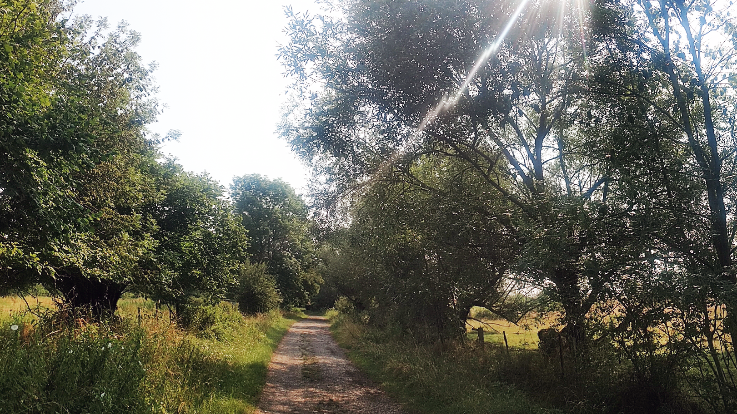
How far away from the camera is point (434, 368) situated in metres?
12.0

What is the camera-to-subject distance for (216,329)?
18.1 meters

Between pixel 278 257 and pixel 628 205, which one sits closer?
pixel 628 205

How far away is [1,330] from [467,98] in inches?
422

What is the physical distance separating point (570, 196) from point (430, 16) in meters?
5.12

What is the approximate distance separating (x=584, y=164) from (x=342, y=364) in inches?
432

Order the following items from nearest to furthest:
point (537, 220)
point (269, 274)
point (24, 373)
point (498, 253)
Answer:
point (24, 373) → point (537, 220) → point (498, 253) → point (269, 274)

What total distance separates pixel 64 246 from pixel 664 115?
12327mm

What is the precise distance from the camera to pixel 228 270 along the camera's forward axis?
1953cm

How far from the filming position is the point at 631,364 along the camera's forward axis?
8661mm

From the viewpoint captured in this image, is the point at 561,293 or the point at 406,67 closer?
the point at 561,293

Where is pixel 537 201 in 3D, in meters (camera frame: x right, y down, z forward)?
(3.80, -0.13, 9.89)

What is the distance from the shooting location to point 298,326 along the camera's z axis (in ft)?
118

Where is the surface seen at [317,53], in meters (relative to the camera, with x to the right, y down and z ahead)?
(-1.31, -3.96, 11.23)

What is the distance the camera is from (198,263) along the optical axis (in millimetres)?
17940

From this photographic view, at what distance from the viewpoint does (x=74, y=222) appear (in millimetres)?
7596

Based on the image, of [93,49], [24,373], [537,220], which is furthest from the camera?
[93,49]

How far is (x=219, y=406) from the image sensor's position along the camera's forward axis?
8715mm

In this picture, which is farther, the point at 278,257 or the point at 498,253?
the point at 278,257

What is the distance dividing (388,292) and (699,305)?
41.8ft

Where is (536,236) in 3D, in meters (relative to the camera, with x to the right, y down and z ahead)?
(3.35, 0.58, 8.76)

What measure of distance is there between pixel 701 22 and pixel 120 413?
42.1 ft

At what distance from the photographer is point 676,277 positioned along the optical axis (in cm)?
726
